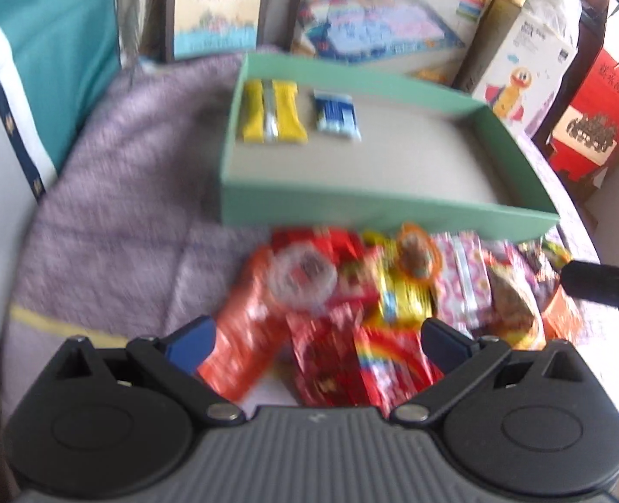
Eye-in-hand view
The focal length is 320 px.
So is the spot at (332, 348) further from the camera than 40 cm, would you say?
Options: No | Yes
No

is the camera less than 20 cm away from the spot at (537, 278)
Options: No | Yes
No

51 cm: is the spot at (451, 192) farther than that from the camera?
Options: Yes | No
No

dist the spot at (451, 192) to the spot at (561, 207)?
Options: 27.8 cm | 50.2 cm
27.8 cm

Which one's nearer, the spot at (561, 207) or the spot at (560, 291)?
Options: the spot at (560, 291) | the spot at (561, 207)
the spot at (560, 291)

